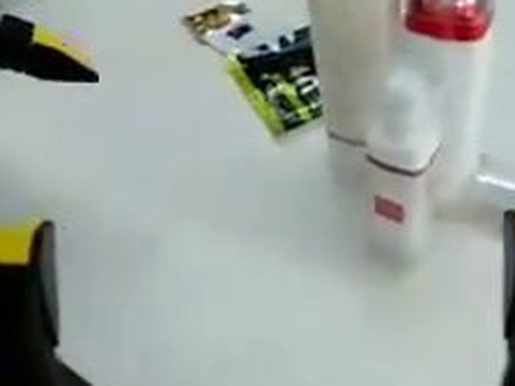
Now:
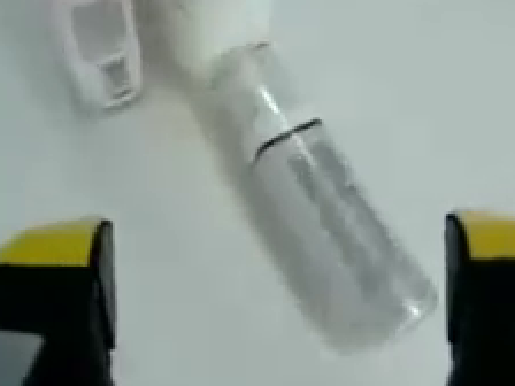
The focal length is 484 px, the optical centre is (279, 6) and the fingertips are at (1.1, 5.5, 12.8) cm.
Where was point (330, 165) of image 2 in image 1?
out of view
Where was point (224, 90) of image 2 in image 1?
[475, 198]
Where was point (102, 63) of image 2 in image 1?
[426, 216]
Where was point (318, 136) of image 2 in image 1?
out of view
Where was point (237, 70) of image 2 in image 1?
[476, 181]
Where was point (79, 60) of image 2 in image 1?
[422, 222]
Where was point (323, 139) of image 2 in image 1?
out of view
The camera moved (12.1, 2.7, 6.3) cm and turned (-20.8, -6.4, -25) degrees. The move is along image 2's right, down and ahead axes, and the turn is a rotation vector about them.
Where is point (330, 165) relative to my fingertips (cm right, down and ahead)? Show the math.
In image 1: out of view, so can't triangulate
Estimated depth ≈ 15.9 cm
Right of the camera ≈ 1.8 cm
Down from the camera ≈ 5.4 cm
From the fingertips = (right, down, depth) - fingertips = (1.8, 5.4, 15.9) - (1.1, 5.5, 12.8) = (0.7, -0.1, 3.1) cm
Is that point where the fingertips would close? no
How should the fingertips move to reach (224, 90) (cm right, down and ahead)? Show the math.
In image 1: (475, 198)
Lens distortion: large, but it has little effect on this depth
With the camera's turn undone = (475, 198) rotated by (20.8, 6.4, 25) degrees = (457, 93)
Parallax in x = 457 - 224 = 233 px
Pixels from centre = 457 - 279 = 178 px
Depth = (focal length * move right - pixels from centre * move ahead) / parallax = (484 * 12.1 - 178 * 6.3) / 233 = (5856.4 - 1121.4) / 233 = 4735 / 233 = 20.3 cm
Right of the camera = (x - centre x) * depth / focal length = (224 - 279) * 20.3 / 484 = -2.3 cm
Down from the camera = (y - centre y) * depth / focal length = (90 - 6) * 20.3 / 484 = 3.5 cm
From the fingertips = (right, down, depth) - fingertips = (-2.3, 3.5, 20.3) - (1.1, 5.5, 12.8) = (-3.4, -2.0, 7.5) cm
Is that point where the fingertips would close? no
